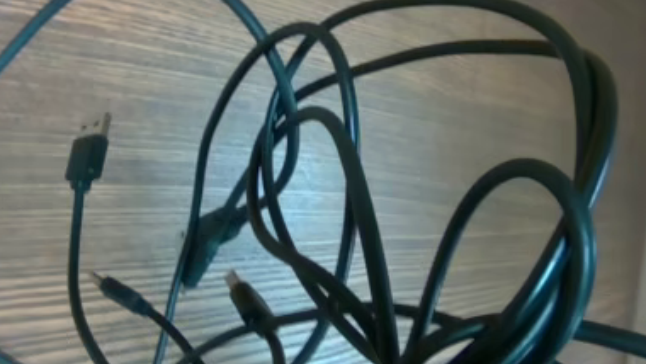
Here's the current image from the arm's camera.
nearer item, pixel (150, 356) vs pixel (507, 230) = pixel (150, 356)
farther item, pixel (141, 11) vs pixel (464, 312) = pixel (464, 312)
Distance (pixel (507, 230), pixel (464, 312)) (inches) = 3.8
